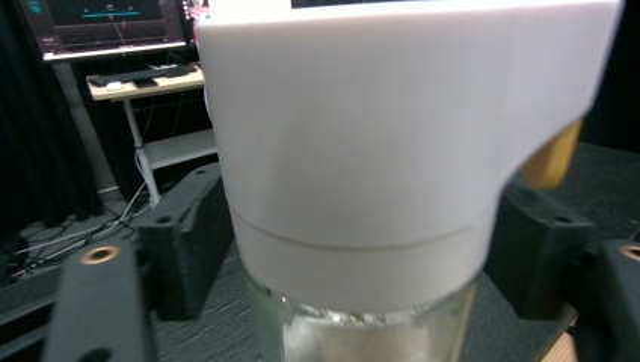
Would you say pixel 565,257 lies more than 0.4 ft from where the camera is? True or false? false
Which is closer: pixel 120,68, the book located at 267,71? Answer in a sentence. There isn't a book in this view.
Locate a monitor and estimate the distance from the camera (feet). 106,23, 5 ft
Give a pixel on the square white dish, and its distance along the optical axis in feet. I'd need a view that shows the square white dish, and this one doesn't.
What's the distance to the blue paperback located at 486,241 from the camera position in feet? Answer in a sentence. I don't see the blue paperback anywhere in the frame.
Could you check which is nearer to the camera, pixel 67,24 or pixel 80,239? Tell me briefly. Pixel 67,24.
